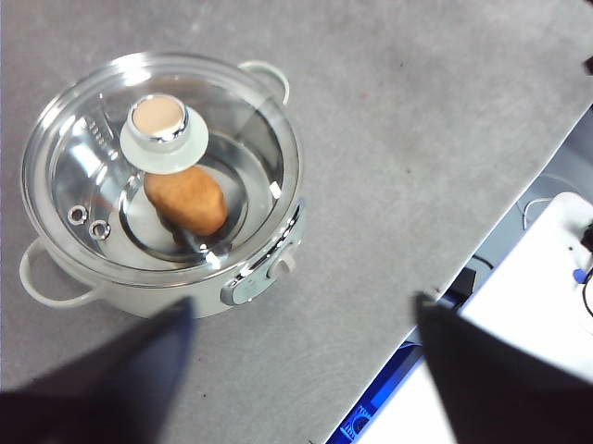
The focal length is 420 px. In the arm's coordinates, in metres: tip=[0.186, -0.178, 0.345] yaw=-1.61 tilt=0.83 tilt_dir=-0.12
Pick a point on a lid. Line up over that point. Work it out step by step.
Lid: at (87, 203)
Spot straight below the gripper: (275, 397)
Gap right in the image ≈ -0.189 m
Gap up in the image ≈ 0.165 m
Image right, in the arm's axes = (cos(yaw), sin(yaw)) = (cos(-1.61), sin(-1.61)) = (-0.039, -0.999)
Image up, in the arm's axes = (-sin(yaw), cos(yaw)) = (0.999, -0.039)
Move = gap right × image right + gap up × image up = -0.189 × (-0.039, -0.999) + 0.165 × (0.999, -0.039) = (0.172, 0.182) m
New position = tip + move = (0.186, -0.178) + (0.172, 0.182) = (0.358, 0.004) m
Distance to move = √(0.172² + 0.182²) = 0.250 m
Already lined up (within 0.02 m)? 0.250 ≥ 0.02, so no
